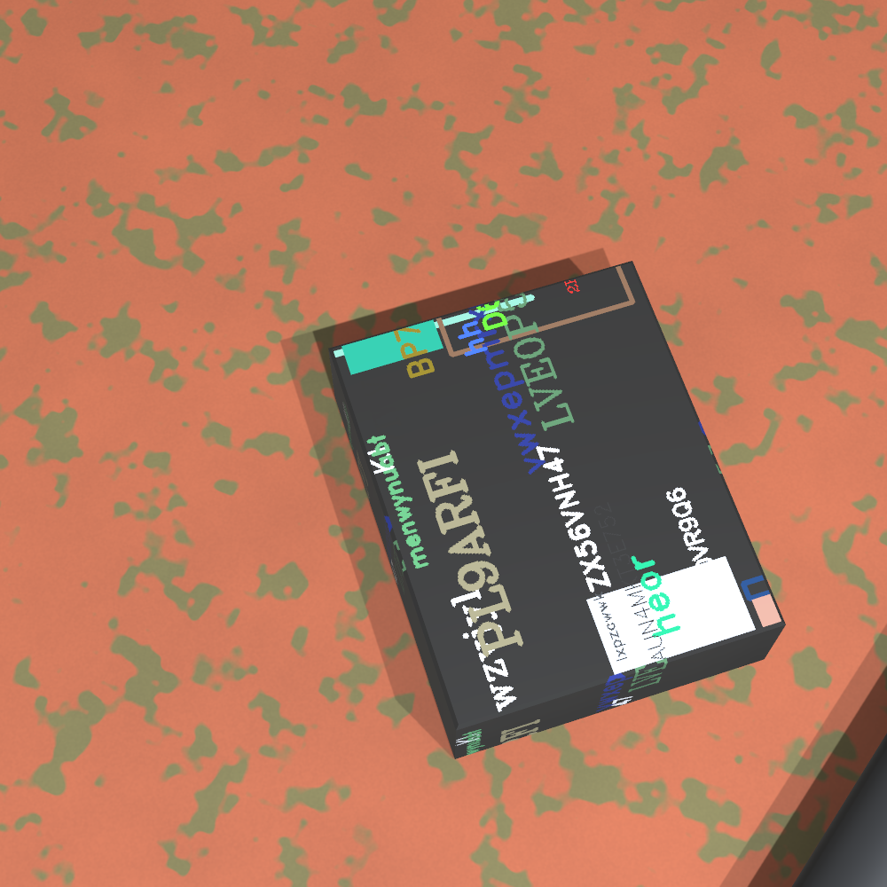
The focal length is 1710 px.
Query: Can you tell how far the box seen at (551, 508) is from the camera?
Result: 36 centimeters
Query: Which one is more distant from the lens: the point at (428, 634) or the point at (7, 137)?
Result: the point at (7, 137)
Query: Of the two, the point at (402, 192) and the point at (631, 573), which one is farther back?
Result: the point at (402, 192)
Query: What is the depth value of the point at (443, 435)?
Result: 37 centimeters
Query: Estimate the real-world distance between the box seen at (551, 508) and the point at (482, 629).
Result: 3 centimeters
